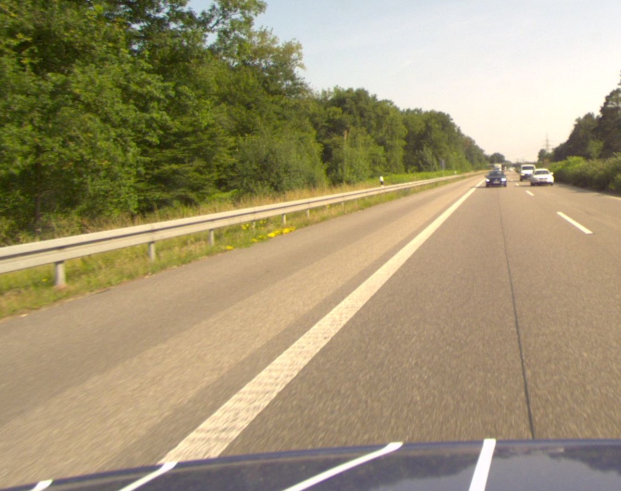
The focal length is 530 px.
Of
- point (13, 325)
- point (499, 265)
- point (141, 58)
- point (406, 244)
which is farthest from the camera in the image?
point (141, 58)

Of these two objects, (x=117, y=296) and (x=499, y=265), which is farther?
(x=117, y=296)

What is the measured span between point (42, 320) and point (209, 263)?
3.85m

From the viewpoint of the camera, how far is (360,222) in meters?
18.2

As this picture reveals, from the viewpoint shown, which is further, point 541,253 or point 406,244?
point 406,244

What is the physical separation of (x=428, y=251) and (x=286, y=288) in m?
3.57

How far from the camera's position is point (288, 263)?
10.9m

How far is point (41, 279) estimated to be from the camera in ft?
34.1

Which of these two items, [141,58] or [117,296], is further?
[141,58]

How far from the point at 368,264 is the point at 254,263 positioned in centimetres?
239

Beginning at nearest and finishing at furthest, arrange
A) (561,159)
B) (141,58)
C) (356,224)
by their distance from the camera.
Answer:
(356,224) → (141,58) → (561,159)

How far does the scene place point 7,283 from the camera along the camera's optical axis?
811 cm

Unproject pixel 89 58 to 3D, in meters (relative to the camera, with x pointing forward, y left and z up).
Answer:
(17.41, 5.85, 5.39)

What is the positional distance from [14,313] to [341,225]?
35.3 ft

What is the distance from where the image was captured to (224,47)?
2481 cm

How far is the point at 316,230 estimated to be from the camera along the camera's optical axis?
16.5 meters

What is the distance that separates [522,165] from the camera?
6086 centimetres

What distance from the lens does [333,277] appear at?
9161 mm

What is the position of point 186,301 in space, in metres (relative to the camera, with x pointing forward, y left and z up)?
(8.46, 1.52, -0.72)

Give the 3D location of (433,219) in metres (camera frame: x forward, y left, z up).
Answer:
(17.55, -4.08, 0.80)

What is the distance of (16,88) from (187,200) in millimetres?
16455

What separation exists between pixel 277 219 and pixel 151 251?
3748 mm

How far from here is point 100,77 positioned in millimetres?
17045
